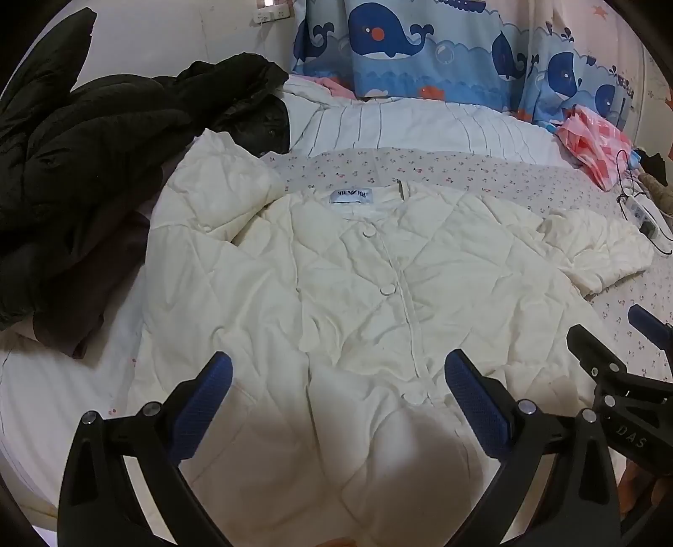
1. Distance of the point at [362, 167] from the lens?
~0.477 m
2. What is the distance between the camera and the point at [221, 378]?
~0.098 m
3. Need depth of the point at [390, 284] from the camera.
~0.253 m
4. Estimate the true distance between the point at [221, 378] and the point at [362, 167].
~0.474 m
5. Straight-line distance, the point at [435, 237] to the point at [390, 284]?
~0.095 m
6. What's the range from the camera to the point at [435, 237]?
~0.295 m
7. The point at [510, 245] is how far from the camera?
~0.272 m
